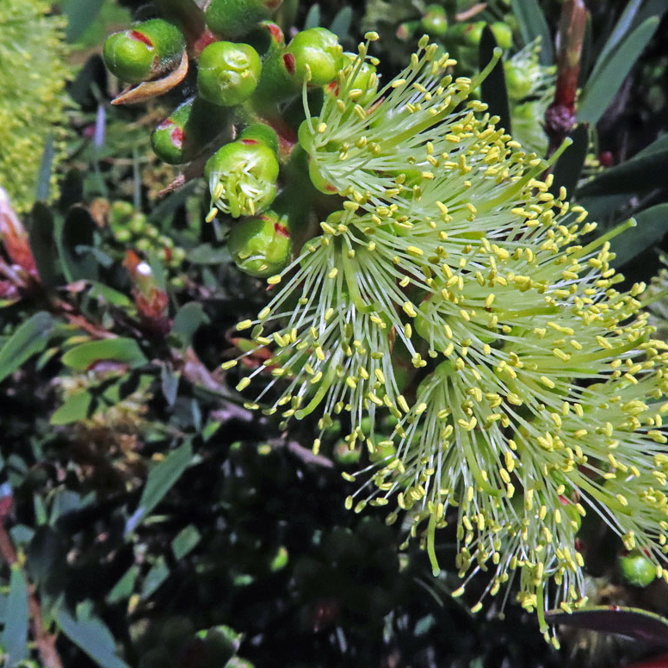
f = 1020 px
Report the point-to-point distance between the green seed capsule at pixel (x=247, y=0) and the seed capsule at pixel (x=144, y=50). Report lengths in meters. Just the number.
0.011
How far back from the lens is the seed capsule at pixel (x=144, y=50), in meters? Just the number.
0.093
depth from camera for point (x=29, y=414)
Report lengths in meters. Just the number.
0.171
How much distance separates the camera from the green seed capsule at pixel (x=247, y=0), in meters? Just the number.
0.096
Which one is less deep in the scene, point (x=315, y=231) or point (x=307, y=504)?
point (x=315, y=231)
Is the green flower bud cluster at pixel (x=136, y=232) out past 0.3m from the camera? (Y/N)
N
